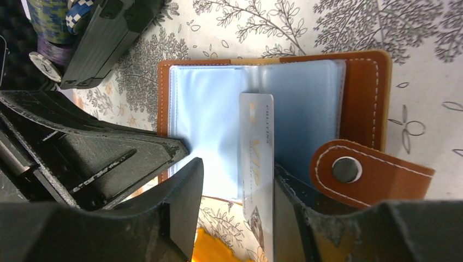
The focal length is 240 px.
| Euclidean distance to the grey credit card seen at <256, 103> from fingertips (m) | 0.047 |
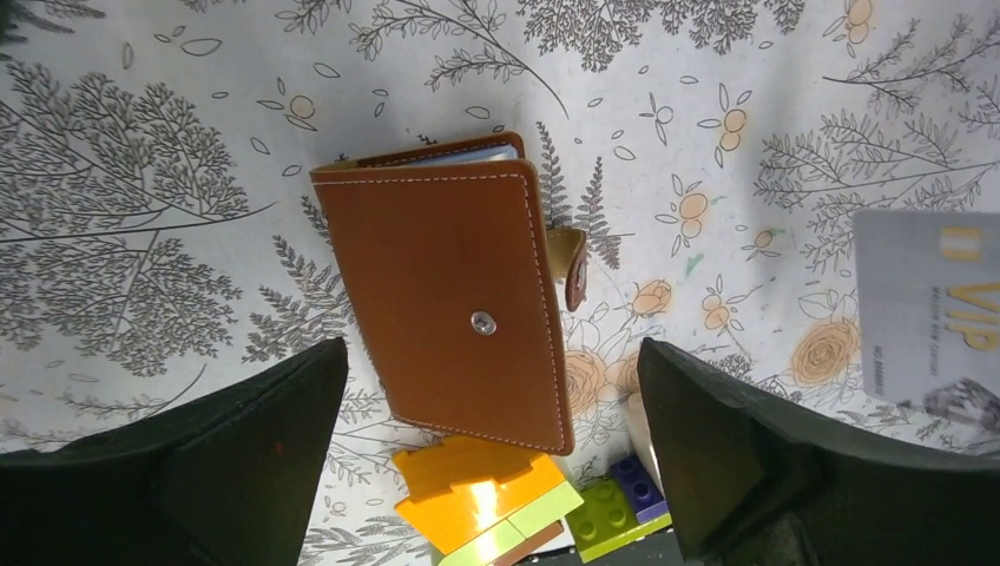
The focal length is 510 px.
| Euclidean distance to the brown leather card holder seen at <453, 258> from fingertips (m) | 0.030 |
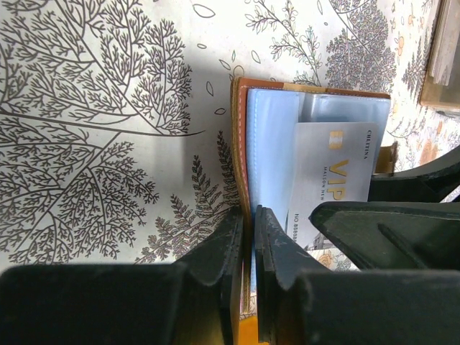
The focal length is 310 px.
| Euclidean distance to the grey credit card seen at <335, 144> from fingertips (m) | 0.067 |
